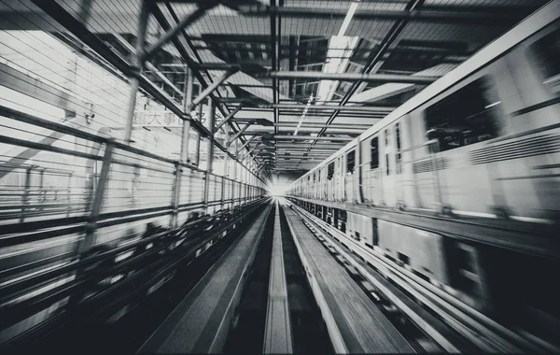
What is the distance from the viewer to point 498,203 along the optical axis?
1.73 metres

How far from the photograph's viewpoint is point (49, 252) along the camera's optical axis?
227cm

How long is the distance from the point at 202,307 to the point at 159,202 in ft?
7.46

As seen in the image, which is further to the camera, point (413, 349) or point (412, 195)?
point (412, 195)

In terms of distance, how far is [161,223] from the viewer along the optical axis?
3.62 metres

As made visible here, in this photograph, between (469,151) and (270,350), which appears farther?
(469,151)

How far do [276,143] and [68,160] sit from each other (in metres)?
11.4

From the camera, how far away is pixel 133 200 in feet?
9.62

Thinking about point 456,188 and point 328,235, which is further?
point 328,235

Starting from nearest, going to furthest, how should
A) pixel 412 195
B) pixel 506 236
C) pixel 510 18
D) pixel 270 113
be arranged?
pixel 506 236 → pixel 412 195 → pixel 510 18 → pixel 270 113

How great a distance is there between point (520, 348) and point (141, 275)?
11.2ft

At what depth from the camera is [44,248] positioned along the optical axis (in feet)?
7.56

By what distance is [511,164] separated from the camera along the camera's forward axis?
1630 millimetres

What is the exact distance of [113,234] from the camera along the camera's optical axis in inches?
101

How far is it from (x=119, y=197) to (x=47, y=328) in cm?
166

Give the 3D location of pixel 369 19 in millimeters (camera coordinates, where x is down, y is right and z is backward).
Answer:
(-3271, 1843, -3949)

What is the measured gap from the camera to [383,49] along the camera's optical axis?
15.2ft

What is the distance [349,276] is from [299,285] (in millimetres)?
771

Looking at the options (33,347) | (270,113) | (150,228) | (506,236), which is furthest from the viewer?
(270,113)

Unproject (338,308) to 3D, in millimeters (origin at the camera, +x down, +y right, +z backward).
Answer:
(1384, 616, -2016)

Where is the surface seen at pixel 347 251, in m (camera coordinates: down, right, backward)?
(1.51, 1.37, -3.88)

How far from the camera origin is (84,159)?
2.22 m

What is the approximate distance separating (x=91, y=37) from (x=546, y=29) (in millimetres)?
4704
